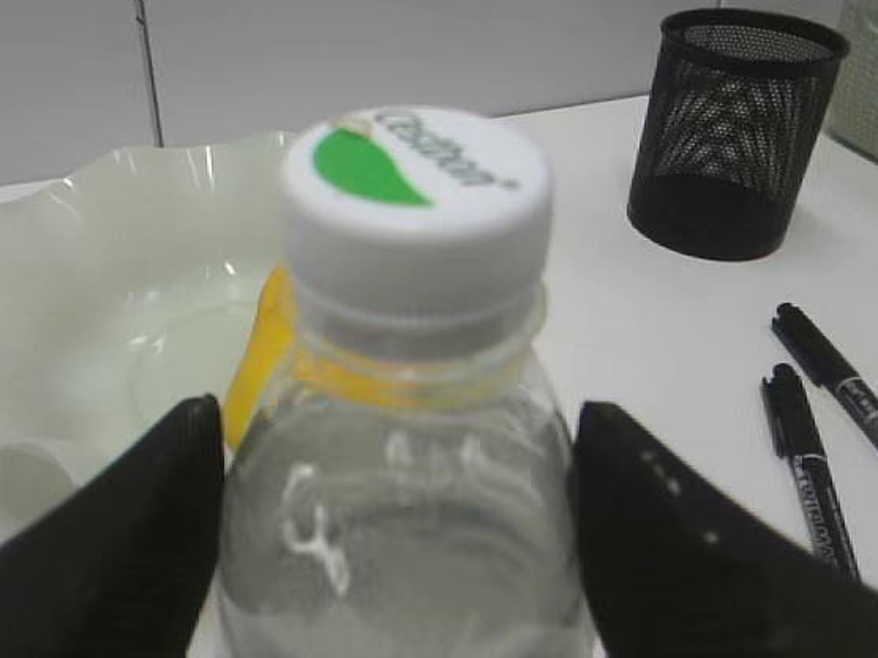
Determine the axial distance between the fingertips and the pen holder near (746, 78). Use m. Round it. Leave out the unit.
0.24
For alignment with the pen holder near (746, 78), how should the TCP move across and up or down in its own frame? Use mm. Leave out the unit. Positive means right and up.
[154, 22]
